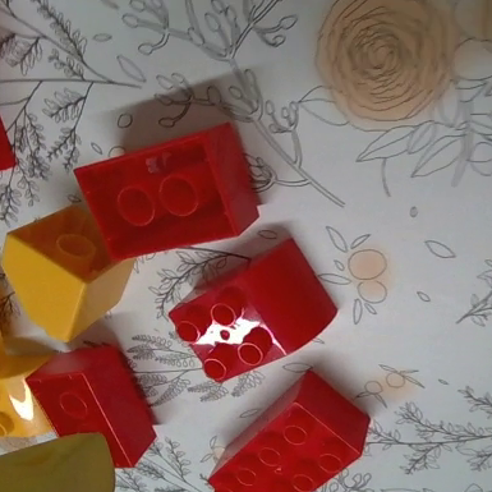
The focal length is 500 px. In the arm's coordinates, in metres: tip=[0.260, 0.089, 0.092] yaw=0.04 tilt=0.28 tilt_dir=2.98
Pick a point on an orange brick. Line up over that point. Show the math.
Orange brick: pixel (64, 270)
Going straight down, the gripper lands at: (384, 278)
Error right in the picture ~ -0.099 m
Error up in the picture ~ 0.007 m
Picture right, in the arm's axes = (cos(yaw), sin(yaw)) = (cos(0.04), sin(0.04)) = (0.999, 0.040)
Picture up, in the arm's axes = (-sin(yaw), cos(yaw)) = (-0.040, 0.999)
Move = error right * picture right + error up * picture up = -0.099 * (0.999, 0.040) + 0.007 * (-0.040, 0.999) = (-0.099, 0.003) m
New position = tip + move = (0.260, 0.089) + (-0.099, 0.003) = (0.161, 0.092) m
Length of the move = sqrt((-0.099)**2 + 0.003**2) = 0.099 m
Lined up before moving (within 0.02 m)? 0.099 >= 0.02, so no
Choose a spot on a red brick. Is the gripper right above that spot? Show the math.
Red brick: pixel (286, 447)
Going straight down, the gripper lands at: (384, 278)
Error right in the picture ~ -0.031 m
Error up in the picture ~ -0.064 m
Picture right, in the arm's axes = (cos(yaw), sin(yaw)) = (cos(0.04), sin(0.04)) = (0.999, 0.040)
Picture up, in the arm's axes = (-sin(yaw), cos(yaw)) = (-0.040, 0.999)
Move = error right * picture right + error up * picture up = -0.031 * (0.999, 0.040) + (-0.064) * (-0.040, 0.999) = (-0.028, -0.065) m
New position = tip + move = (0.260, 0.089) + (-0.028, -0.065) = (0.232, 0.024) m
Length of the move = sqrt((-0.028)**2 + (-0.065)**2) = 0.071 m
Lined up (within 0.02 m)? 0.071 >= 0.02, so no
